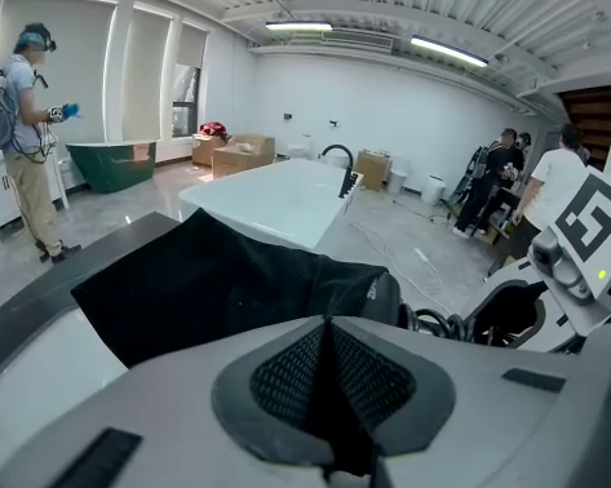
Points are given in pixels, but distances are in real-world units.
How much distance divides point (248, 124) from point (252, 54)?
173.0 cm

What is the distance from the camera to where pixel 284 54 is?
129.14 inches

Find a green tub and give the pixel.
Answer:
(110, 163)

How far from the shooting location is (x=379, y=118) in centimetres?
336.1

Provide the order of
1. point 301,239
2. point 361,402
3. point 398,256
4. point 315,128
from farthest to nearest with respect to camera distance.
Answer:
point 315,128 → point 398,256 → point 301,239 → point 361,402

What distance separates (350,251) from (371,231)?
0.536 metres

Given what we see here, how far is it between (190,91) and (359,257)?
14.652 ft

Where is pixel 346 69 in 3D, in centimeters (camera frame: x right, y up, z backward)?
(78.3, 363.2, -306.8)

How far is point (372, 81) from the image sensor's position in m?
3.037

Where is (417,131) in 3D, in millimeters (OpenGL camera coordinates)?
(2280, 2306, -3201)

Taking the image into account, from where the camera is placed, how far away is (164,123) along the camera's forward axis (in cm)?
271.7

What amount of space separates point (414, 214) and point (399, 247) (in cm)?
120.6

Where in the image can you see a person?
(26, 143)

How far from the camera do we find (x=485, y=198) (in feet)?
6.332

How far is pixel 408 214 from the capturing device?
272.2 centimetres

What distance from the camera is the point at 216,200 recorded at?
88.1 cm

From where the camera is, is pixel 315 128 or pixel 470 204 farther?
pixel 315 128

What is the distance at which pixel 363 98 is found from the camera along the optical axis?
3.272 metres

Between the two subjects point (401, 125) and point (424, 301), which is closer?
point (424, 301)
